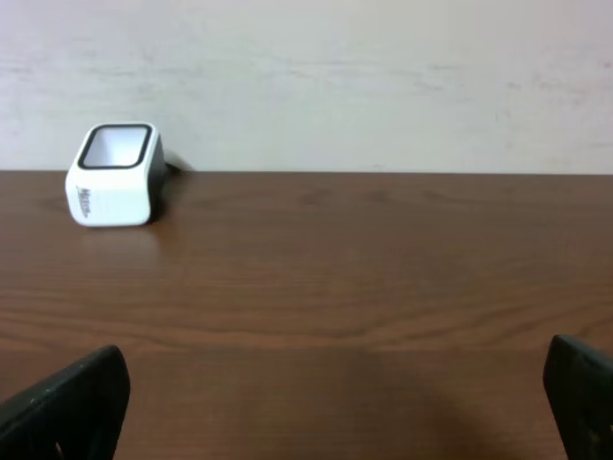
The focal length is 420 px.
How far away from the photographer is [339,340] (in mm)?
320

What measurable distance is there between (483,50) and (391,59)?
0.115 m

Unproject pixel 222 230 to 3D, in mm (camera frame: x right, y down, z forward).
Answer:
(-92, 1, 467)

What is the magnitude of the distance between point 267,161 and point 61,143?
0.289 m

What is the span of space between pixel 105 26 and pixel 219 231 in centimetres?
29.7

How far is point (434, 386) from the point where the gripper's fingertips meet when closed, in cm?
21.5

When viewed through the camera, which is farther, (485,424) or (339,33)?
(339,33)

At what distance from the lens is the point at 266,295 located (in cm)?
36.9

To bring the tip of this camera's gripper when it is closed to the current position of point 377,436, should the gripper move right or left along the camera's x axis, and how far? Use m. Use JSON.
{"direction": "right", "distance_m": 0.039}

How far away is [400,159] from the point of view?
1.906ft

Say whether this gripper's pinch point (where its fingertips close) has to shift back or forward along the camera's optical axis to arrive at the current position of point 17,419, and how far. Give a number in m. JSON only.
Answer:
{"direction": "back", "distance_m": 0.027}

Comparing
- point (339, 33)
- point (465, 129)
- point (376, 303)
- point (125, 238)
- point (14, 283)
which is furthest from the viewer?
point (465, 129)

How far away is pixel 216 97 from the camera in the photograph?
1.811 feet

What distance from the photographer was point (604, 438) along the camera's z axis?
7.7cm

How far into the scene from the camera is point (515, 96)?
1.730ft

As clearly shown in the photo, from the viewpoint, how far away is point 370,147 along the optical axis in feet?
1.886

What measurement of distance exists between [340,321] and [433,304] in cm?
8.3

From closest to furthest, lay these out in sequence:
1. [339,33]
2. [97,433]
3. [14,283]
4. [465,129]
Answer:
1. [97,433]
2. [14,283]
3. [339,33]
4. [465,129]

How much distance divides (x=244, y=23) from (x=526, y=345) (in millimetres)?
462

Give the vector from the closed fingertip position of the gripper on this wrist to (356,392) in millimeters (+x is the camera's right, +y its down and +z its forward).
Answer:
(30, 76, 184)

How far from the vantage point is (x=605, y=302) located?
1.125 ft

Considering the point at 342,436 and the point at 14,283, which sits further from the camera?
the point at 14,283

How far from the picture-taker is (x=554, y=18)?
0.479 metres

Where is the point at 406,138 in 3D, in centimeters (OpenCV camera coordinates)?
(13.9, -12.6, 56.5)

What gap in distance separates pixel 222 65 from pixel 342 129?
175 millimetres

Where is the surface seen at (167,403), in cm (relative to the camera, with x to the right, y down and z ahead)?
(-9.2, 11.5, 28.0)

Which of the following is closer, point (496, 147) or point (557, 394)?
point (557, 394)
